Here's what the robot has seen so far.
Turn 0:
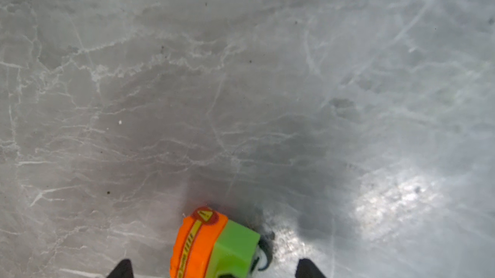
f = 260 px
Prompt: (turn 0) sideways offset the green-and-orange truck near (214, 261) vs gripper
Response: 0.1 centimeters right

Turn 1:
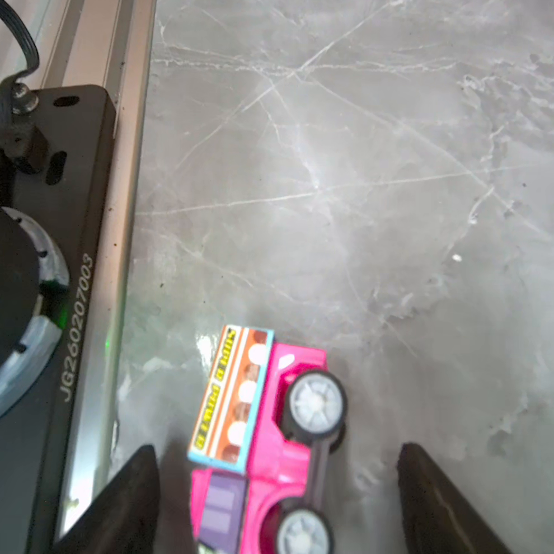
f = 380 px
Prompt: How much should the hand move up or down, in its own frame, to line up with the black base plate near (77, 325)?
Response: 1.5 centimeters up

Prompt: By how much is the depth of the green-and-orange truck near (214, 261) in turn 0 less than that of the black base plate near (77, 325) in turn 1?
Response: 2.1 centimeters

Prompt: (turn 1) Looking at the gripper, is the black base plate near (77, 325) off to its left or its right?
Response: Left

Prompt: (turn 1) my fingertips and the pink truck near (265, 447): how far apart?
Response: 1.9 centimeters

